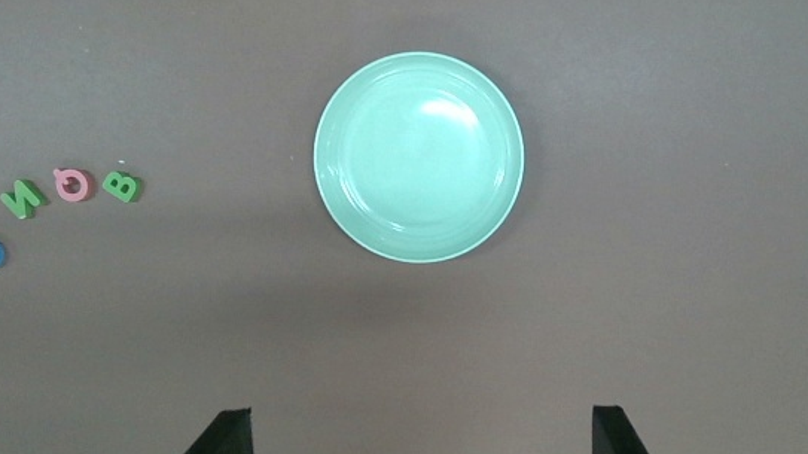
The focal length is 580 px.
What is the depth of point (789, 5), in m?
0.537
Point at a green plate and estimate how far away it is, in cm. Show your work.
Pixel: (418, 157)
Edge pixels: (314, 157), (524, 157)
Size in pixels = 524 - 314 = 210 px
Actual size ≈ 19.9 cm
Depth = focal length × actual size / size in pixels = 580 × 19.9 / 210 = 55.0 cm
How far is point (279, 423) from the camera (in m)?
0.609
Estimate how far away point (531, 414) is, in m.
0.600
